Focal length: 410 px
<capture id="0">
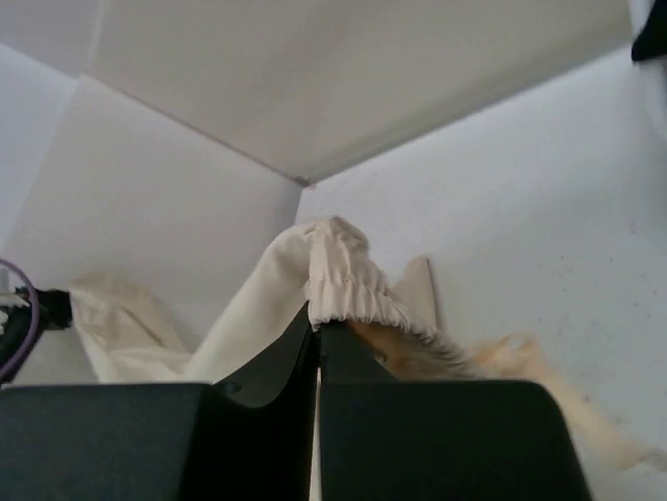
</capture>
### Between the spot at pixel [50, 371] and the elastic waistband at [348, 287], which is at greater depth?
spot at pixel [50, 371]

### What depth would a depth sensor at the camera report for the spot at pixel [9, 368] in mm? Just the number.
615

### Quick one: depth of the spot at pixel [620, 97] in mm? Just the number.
488

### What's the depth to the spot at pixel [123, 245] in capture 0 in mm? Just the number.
878

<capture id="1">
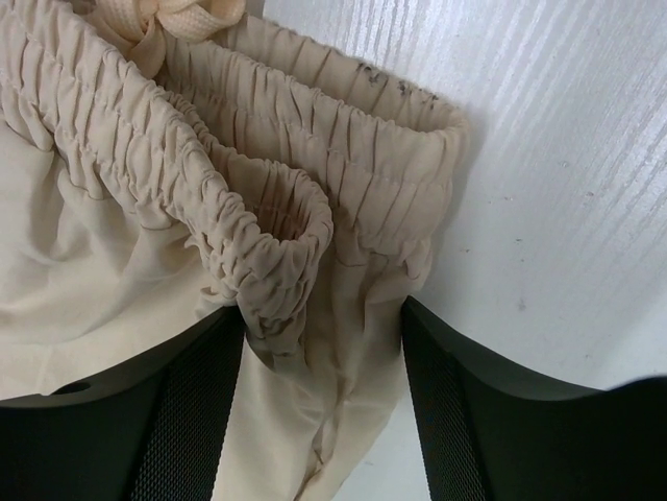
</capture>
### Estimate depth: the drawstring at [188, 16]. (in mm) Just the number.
122

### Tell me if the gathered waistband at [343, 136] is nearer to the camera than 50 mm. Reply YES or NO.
NO.

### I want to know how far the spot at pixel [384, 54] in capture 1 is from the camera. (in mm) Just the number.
117

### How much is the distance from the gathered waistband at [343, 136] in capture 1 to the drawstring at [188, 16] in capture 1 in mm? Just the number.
60

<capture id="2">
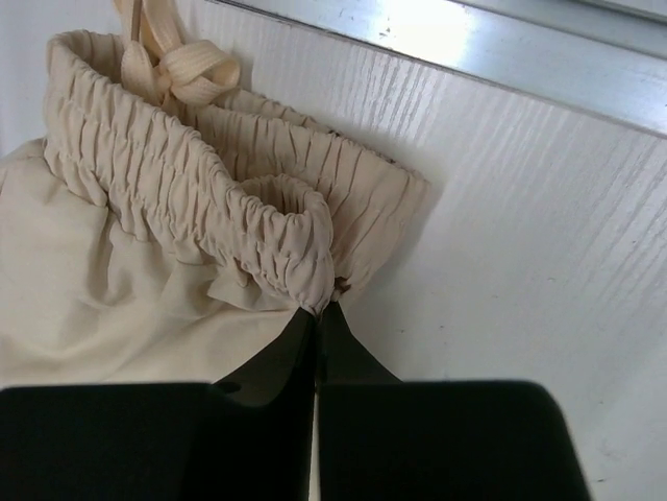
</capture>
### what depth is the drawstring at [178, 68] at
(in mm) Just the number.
145

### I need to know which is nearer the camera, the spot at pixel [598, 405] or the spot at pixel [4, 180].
spot at pixel [598, 405]

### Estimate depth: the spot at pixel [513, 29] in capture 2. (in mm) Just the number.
118

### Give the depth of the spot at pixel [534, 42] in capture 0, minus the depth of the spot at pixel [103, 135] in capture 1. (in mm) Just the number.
426

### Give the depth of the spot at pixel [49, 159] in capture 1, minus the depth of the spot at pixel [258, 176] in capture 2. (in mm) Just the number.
-27

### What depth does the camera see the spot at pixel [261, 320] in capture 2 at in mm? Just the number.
160

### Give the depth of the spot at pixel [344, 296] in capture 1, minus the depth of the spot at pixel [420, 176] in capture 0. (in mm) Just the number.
-596

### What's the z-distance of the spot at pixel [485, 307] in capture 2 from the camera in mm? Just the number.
146

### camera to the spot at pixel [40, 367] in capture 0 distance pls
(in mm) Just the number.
768

